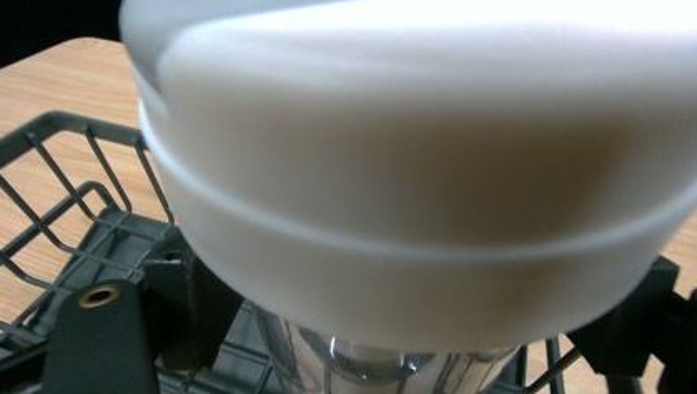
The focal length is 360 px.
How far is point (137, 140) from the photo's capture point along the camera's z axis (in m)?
0.159

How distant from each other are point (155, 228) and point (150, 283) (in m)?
0.150

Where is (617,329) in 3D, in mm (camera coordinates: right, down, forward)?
(52, 26, 69)

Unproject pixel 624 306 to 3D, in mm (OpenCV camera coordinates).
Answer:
(52, 21, 68)

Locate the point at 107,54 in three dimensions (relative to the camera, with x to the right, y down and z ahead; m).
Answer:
(-0.303, -0.180, 0.451)

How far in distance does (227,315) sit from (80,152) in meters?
0.307

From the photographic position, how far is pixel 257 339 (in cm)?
17.4

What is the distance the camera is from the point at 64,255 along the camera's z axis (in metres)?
0.228

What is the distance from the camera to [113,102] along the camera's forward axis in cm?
36.7

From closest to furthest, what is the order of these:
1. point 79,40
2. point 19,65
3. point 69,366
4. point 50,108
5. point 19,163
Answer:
point 69,366, point 19,163, point 50,108, point 19,65, point 79,40

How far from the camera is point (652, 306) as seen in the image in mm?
68

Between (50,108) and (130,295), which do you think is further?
(50,108)

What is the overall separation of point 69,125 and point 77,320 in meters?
0.149

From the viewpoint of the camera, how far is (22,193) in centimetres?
27.1

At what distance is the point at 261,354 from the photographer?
0.166m

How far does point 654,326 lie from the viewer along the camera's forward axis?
0.069 m

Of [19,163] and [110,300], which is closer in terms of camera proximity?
[110,300]

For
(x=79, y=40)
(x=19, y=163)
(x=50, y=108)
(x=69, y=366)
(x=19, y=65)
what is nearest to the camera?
(x=69, y=366)

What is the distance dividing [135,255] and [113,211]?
0.035 meters

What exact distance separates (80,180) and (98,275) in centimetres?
13.5

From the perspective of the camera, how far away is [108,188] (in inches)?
10.82

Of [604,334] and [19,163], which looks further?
[19,163]

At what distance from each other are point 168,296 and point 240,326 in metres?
0.119
